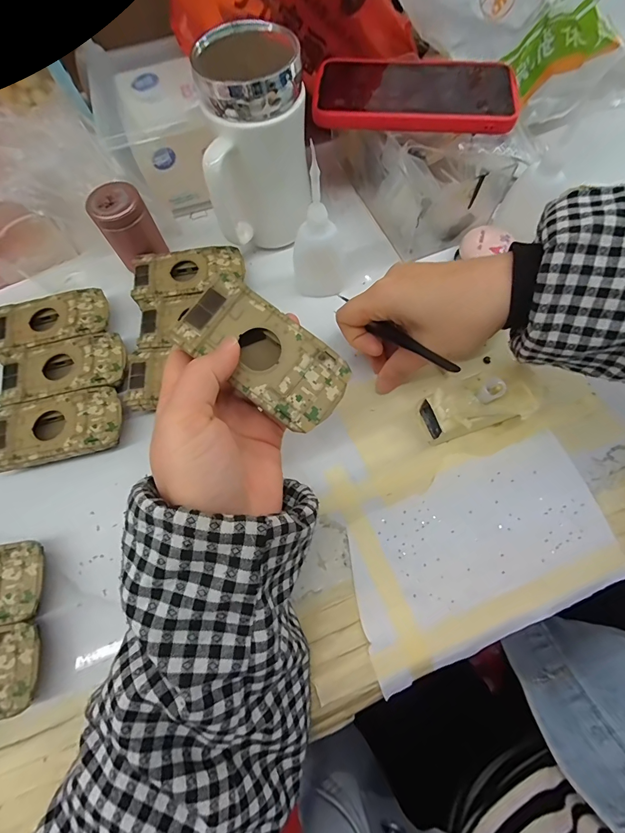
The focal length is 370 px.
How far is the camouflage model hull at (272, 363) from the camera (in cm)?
21.3
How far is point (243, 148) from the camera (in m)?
0.27
